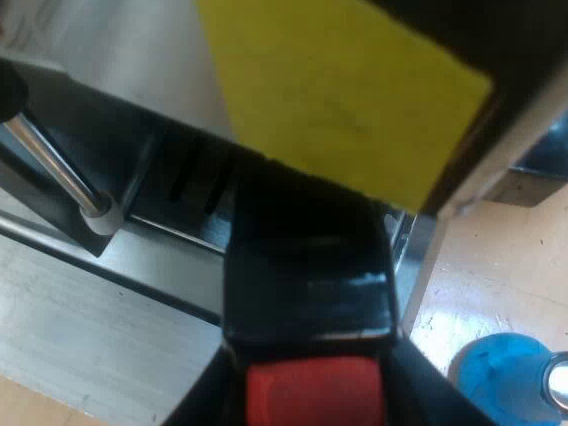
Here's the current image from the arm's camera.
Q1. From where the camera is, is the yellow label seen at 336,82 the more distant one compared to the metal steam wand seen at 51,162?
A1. no

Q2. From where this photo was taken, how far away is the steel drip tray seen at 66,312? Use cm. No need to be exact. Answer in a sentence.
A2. The depth of the steel drip tray seen at 66,312 is 24 centimeters.

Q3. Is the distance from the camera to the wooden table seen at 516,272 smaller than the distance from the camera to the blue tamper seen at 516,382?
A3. no

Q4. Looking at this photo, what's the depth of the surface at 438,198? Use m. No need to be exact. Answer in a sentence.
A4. In camera coordinates, the surface at 438,198 has a depth of 0.07 meters.

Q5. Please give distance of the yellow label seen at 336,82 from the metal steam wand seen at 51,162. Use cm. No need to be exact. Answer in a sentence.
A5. The vector from the yellow label seen at 336,82 to the metal steam wand seen at 51,162 has a length of 14 centimeters.

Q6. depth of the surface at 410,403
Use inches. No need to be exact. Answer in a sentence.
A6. Seen from the camera, the surface at 410,403 lies at a depth of 3 inches.

